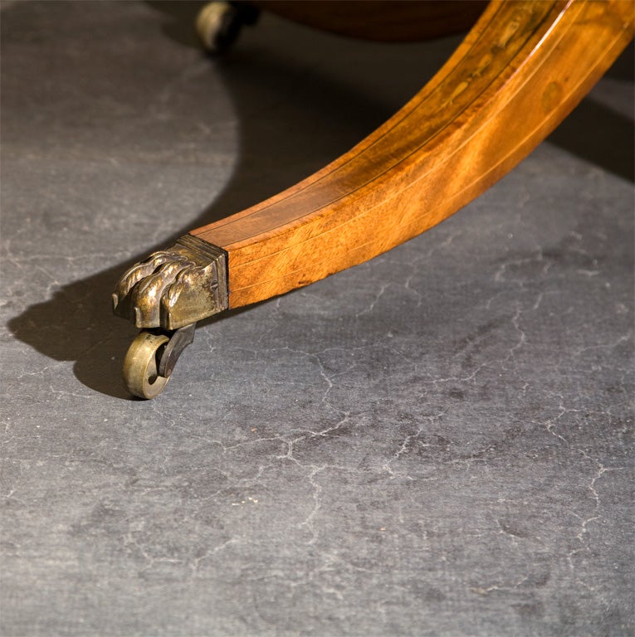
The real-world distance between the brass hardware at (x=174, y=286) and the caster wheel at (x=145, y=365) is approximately 2 inches.
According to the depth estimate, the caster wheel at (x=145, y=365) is 32 inches from the camera.
